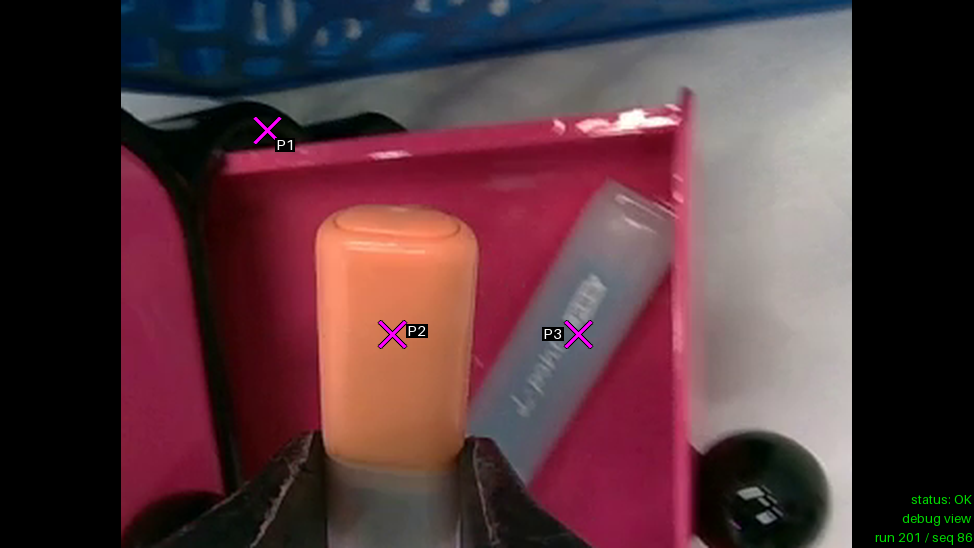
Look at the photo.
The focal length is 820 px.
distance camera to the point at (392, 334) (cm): 12.1
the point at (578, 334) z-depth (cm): 19.6
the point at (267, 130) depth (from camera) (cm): 21.9
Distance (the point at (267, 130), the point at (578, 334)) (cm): 9.8
